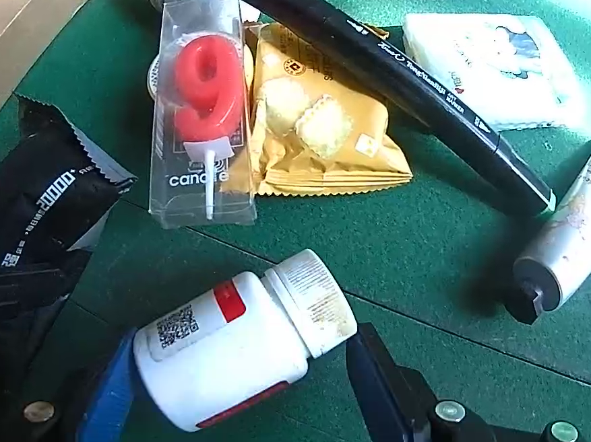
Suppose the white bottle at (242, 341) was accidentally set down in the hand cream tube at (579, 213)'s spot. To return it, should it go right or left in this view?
left
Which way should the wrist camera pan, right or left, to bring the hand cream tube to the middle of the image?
right
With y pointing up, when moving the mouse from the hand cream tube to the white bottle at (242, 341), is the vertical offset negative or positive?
negative
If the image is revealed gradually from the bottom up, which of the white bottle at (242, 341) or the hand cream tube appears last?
the hand cream tube
